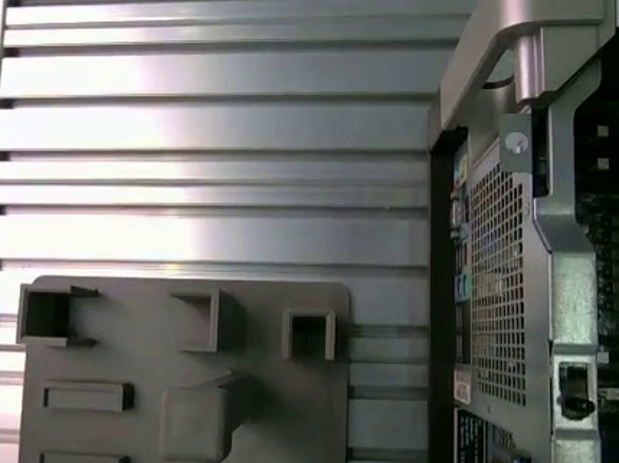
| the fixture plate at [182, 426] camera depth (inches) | 9 |
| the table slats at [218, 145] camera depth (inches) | 15 |
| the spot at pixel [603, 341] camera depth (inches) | 14 |
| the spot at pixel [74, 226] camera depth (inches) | 15 |
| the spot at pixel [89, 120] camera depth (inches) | 15 |
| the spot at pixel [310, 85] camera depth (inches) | 15 |
